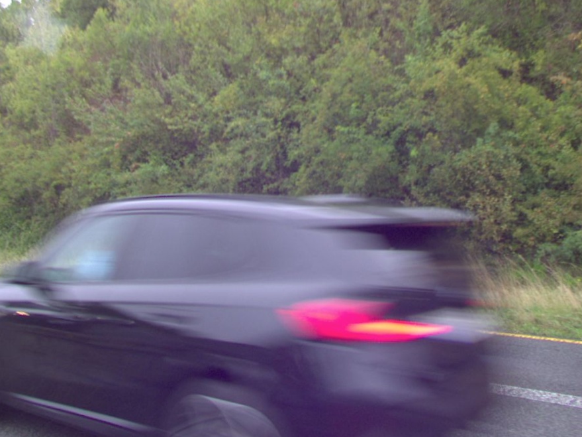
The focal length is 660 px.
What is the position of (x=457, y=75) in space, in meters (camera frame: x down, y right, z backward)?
(-2.62, 3.12, -12.52)

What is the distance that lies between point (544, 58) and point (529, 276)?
12430 mm

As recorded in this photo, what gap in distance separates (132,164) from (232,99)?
15.5 ft

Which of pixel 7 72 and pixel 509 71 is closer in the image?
pixel 509 71

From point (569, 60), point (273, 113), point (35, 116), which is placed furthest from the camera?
point (35, 116)

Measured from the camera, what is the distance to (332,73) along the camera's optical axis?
15.9m

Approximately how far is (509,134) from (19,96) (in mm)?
22332

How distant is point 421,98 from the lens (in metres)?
14.8

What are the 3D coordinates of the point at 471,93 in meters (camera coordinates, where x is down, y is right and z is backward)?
(-2.31, 3.45, -12.75)

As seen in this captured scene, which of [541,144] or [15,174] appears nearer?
[541,144]

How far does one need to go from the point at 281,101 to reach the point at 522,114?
6.10 m

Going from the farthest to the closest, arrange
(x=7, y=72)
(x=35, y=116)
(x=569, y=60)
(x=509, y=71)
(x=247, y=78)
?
(x=7, y=72)
(x=35, y=116)
(x=247, y=78)
(x=509, y=71)
(x=569, y=60)

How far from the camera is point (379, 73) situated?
15.3 meters

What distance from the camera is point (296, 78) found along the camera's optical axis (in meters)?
18.5

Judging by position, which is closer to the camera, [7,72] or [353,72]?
[353,72]

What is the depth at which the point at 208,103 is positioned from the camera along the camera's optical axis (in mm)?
17798

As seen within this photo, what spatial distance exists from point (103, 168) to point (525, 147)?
12776mm

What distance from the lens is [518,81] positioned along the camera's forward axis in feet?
47.1

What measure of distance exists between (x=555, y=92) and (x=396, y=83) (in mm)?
3558

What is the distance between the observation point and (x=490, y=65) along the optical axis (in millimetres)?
13176

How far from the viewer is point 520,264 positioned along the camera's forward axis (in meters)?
2.54

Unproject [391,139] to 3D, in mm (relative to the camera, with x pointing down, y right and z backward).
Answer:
(-1528, 2006, -13264)

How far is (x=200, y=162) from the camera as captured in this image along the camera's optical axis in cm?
1992
